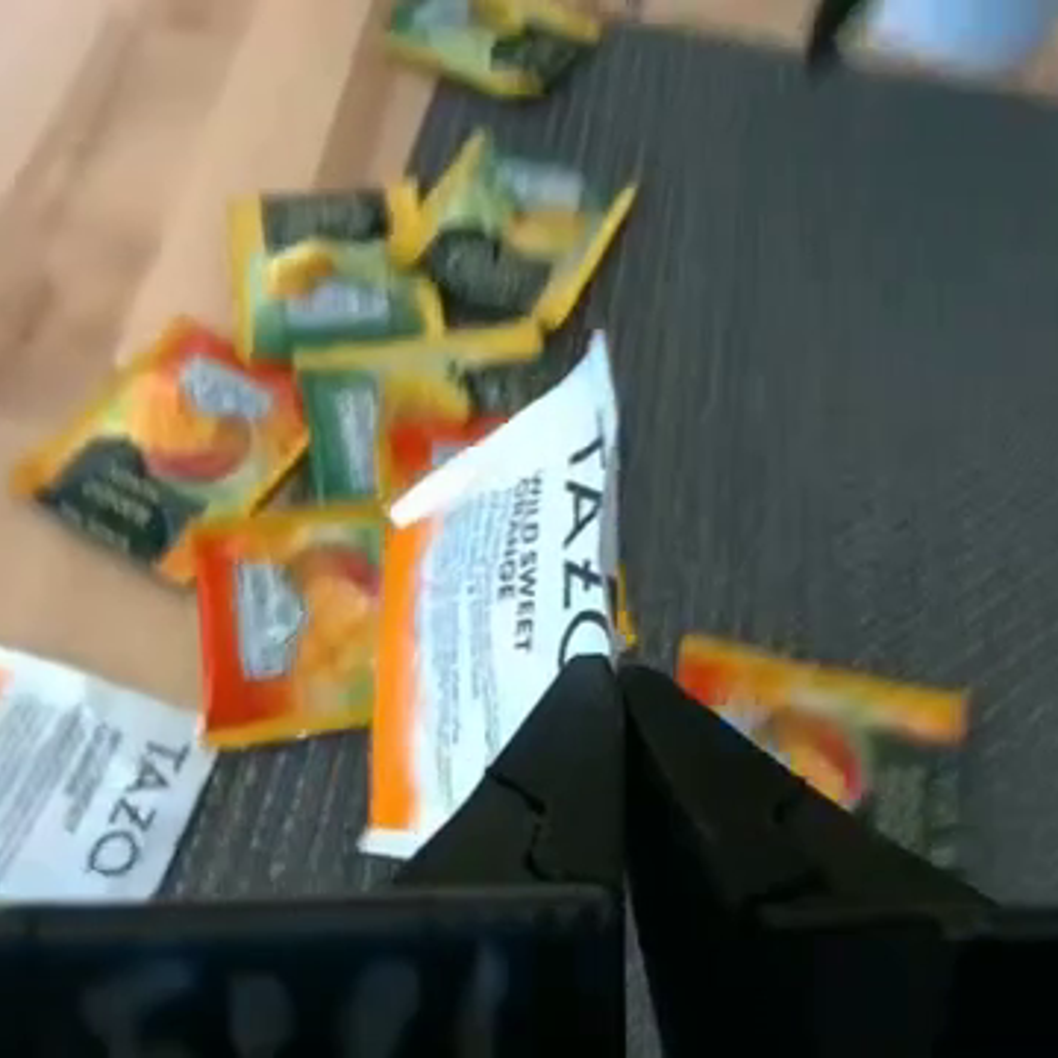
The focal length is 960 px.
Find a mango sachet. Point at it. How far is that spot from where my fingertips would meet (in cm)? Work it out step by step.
Where the fingertips would meet: at (628, 704), depth ≈ 11.0 cm
Mango sachet: at (174, 454), depth ≈ 27.5 cm
Forward = object depth − fingertip depth = 27.5 − 11.0 = 16.5 cm
Right of the fingertips ≈ -11.6 cm
Down from the fingertips ≈ -4.3 cm
Distance = √(forward² + right² + down²) = √(16.5² + (-11.6)² + (-4.3)²) = 20.6 cm
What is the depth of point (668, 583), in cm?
27.0
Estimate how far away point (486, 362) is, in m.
0.30
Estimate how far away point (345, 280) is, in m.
0.31
